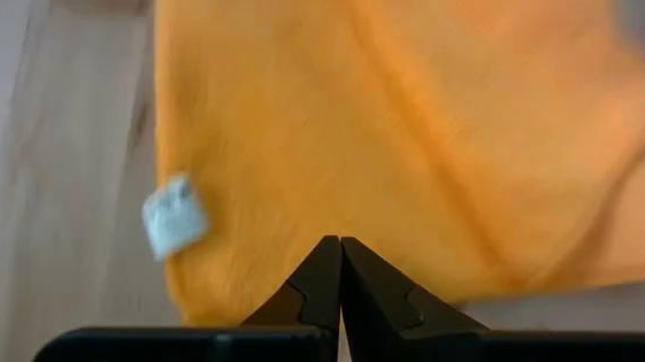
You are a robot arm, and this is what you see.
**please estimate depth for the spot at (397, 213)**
~14.2 cm

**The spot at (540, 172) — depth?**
~14.3 cm

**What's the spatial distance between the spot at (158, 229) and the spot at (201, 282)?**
~2.4 cm

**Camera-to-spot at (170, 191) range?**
~13.1 cm

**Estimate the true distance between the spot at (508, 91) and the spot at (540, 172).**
~3.5 cm

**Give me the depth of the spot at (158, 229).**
~12.8 cm

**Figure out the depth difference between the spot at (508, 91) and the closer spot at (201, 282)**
~2.3 cm

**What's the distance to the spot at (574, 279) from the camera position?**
~14.1 cm

